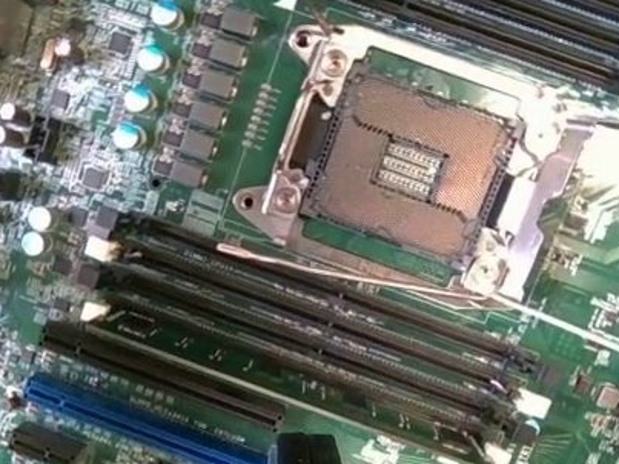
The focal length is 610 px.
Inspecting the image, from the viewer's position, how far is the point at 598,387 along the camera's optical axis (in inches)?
8.28

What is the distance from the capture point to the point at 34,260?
210 millimetres

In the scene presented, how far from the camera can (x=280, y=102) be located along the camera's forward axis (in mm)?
206

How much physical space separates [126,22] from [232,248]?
89mm

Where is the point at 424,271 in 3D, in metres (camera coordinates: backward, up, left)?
(-0.208, -0.014, -0.039)

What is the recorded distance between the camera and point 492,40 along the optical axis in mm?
203

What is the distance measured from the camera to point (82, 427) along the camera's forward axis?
21.3 cm

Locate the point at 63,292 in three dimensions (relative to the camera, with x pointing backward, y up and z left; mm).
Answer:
(-211, -22, 89)

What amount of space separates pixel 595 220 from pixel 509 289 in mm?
39

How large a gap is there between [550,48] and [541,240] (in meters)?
0.06

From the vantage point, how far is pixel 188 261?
20.6cm

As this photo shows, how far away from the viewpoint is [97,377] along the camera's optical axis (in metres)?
0.21

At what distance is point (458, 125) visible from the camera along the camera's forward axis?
20.5cm

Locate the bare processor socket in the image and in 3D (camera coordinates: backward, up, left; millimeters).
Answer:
(415, 160), at (-206, 23, -35)

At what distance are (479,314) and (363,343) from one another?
0.134ft
